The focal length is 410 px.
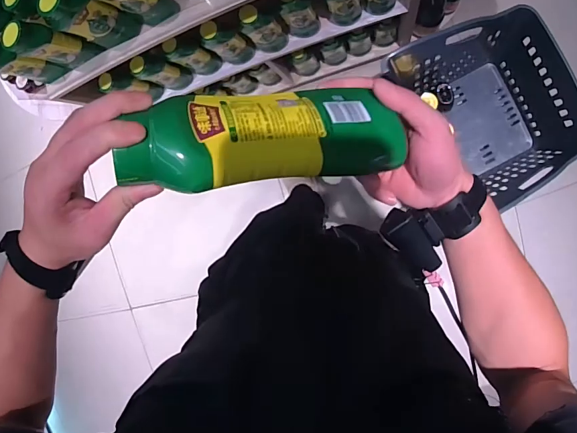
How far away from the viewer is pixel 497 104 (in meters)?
1.26

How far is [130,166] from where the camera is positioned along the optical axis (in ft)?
0.82

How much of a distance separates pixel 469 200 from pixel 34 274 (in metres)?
0.38

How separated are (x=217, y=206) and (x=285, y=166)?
122.9cm

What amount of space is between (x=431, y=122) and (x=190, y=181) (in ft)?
0.64

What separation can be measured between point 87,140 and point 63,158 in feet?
0.07

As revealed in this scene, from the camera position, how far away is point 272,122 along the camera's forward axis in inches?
11.19

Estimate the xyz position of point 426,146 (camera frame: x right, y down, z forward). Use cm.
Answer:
(11.5, -5.5, 32.3)

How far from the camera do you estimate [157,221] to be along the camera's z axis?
1549mm

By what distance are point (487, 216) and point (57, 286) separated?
0.38m

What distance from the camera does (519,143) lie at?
4.146 feet

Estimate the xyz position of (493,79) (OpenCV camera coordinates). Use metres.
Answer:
(0.739, -0.462, 1.264)

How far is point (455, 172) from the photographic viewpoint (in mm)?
333

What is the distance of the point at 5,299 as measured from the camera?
0.926 ft

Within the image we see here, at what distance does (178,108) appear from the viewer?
0.26 meters

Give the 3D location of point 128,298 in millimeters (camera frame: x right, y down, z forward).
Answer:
(-668, 356, 1637)

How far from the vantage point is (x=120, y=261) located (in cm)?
163.4

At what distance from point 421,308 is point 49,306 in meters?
0.37
